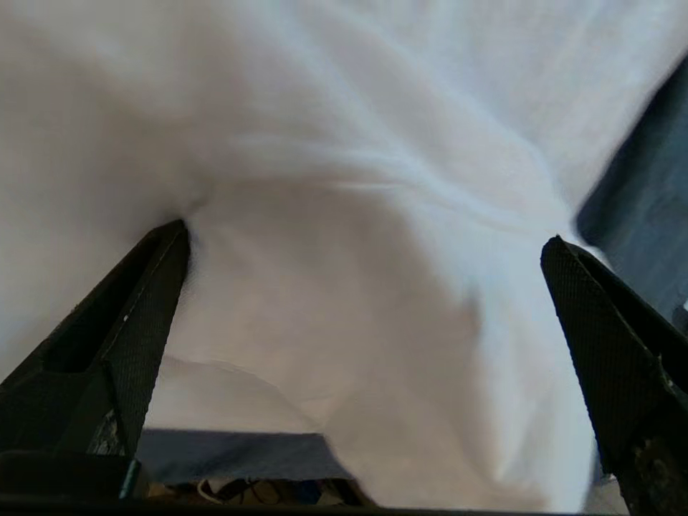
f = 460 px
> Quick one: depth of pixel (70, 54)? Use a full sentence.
The z-distance from the camera to pixel (70, 54) is 90 millimetres.
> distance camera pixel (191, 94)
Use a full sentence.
From where the picture was taken, pixel (191, 94) is about 102 millimetres away.
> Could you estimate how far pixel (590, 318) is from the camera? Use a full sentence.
Relative to the camera, pixel (590, 318) sits at a depth of 105 millimetres.
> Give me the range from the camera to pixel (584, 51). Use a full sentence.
From the viewpoint of this photo, pixel (584, 51) is 187 millimetres away.
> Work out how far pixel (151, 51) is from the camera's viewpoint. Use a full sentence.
In camera coordinates, pixel (151, 51) has a depth of 97 millimetres.
